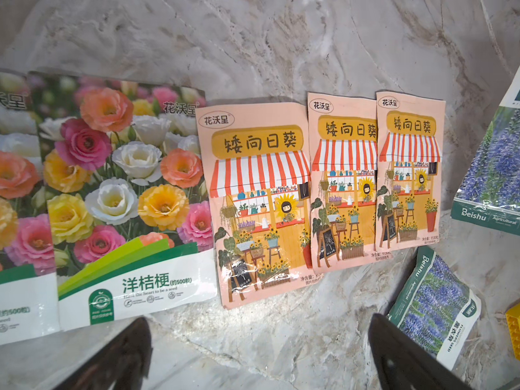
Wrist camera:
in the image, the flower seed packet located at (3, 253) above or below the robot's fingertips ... above
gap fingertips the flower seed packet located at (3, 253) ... 18.6 cm
